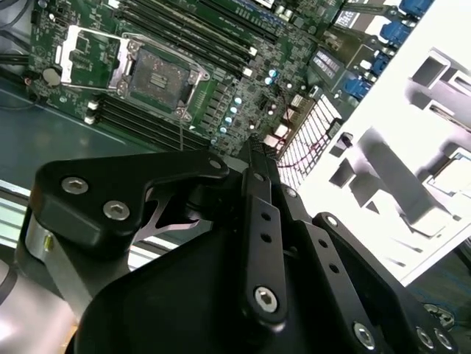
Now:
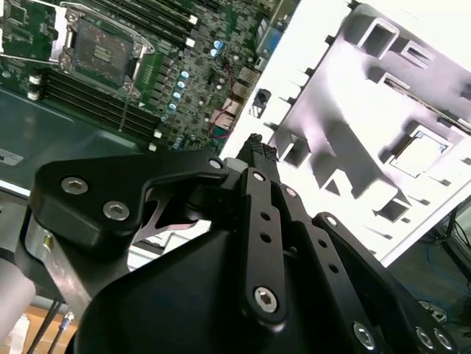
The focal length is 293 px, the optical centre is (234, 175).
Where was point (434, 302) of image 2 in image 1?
[442, 305]
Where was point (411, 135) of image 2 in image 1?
[449, 156]
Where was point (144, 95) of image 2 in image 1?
[195, 119]
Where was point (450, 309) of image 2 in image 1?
[457, 312]
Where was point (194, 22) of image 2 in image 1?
[254, 54]
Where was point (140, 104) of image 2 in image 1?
[191, 127]
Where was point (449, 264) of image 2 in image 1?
[458, 268]
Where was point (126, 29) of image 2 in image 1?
[183, 57]
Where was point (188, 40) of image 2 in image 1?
[246, 69]
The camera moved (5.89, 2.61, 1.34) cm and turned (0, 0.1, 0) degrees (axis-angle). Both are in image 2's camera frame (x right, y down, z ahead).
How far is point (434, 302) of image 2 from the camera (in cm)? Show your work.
In image 1: (442, 305)
Lens distortion: small
With the camera's turn undone = (442, 305) rotated by (0, -0.1, 0) degrees = (441, 305)
Disparity in x = 441 − 434 = 7 px, too small to triangulate
Depth by eye ≈ 182.9 cm
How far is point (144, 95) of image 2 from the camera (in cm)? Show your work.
In image 1: (195, 119)
Lens distortion: small
With the camera's turn undone = (195, 119) rotated by (0, -0.1, 0) degrees = (194, 119)
Disparity in x = 194 − 144 = 50 px
Pixels from centre = 194 − 234 = -40 px
Depth = (focal length × move right − pixels from centre × move ahead) / disparity = (293 × 5.89 − (-40) × 1.34) / 50 = (1725.77 − (-53.6)) / 50 = 1779.37 / 50 = 35.6 cm
